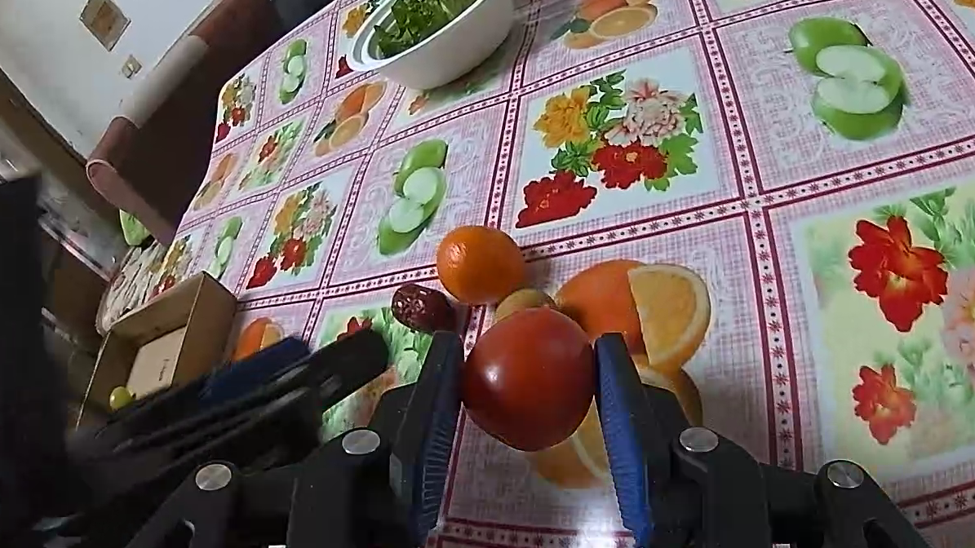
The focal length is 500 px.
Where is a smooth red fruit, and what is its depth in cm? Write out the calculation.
Location: (527, 375)
Edge pixels: (496, 439), (566, 316)
Span in the image = sqrt((566 - 496)^2 + (439 - 316)^2) = 142 px
Actual span: about 3.3 cm
Depth = focal length * actual span / span in the image = 500 * 3.3 / 142 = 11.6 cm
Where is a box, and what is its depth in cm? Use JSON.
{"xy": [169, 342], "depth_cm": 35.7}
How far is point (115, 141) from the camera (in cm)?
106.8
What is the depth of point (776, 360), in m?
0.142
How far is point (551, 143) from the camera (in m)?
0.264
